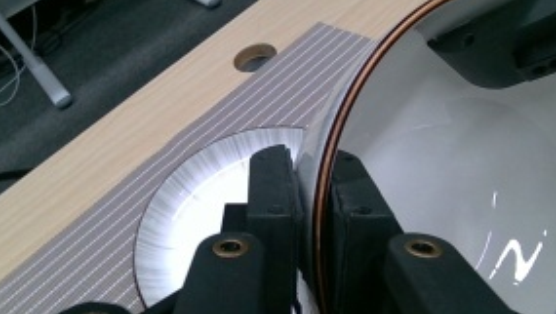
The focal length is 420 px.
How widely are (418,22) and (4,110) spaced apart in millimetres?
1999

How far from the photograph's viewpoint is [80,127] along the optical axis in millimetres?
1527

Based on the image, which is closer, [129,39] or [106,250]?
[106,250]

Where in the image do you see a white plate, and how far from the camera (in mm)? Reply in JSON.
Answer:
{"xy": [186, 211], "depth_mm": 339}

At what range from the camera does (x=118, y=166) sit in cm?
41.0

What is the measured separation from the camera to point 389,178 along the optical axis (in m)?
0.140

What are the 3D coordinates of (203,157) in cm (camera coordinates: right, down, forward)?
(-6.2, 0.0, 35.2)

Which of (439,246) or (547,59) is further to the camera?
(547,59)

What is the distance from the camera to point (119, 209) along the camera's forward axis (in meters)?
0.373

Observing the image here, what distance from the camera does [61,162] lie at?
0.435 meters

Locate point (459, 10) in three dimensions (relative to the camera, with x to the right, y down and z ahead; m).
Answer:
(0.042, -0.034, 0.098)

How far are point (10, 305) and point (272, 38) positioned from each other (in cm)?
36.7

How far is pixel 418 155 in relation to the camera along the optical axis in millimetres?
140

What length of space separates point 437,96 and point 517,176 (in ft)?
0.129

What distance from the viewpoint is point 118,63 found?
1.751 meters

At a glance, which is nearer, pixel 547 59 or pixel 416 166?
pixel 547 59

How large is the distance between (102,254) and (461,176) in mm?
301

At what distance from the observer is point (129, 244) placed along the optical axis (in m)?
0.347
